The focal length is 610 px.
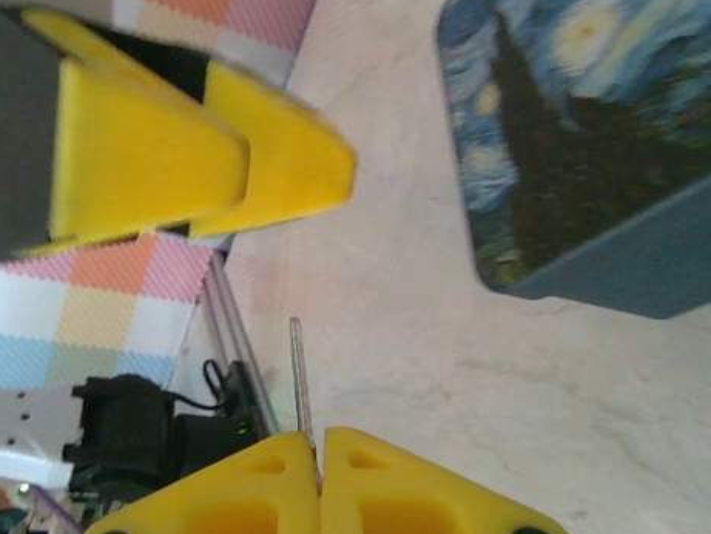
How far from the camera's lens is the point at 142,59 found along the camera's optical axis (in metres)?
0.179

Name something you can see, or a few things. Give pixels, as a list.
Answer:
- key (301,380)

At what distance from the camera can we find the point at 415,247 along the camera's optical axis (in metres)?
0.365

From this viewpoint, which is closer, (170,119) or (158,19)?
(170,119)

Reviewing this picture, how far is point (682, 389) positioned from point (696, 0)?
0.126 metres

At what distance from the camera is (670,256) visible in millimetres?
170

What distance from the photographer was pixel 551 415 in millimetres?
256

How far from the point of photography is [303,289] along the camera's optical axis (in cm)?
50.1

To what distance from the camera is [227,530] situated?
7.3 cm

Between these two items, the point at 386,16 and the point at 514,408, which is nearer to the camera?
the point at 514,408

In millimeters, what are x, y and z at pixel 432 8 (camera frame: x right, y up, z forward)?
(51, 173, 401)

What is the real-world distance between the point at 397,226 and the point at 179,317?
0.492m

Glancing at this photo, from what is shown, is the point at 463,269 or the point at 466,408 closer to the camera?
the point at 466,408

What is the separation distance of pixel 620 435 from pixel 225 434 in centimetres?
34.5

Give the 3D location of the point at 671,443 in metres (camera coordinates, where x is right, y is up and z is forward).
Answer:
(0.104, -0.058, 0.211)

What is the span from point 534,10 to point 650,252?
0.085m

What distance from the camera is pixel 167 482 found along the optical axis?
1.491 feet

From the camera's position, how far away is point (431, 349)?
1.097 feet
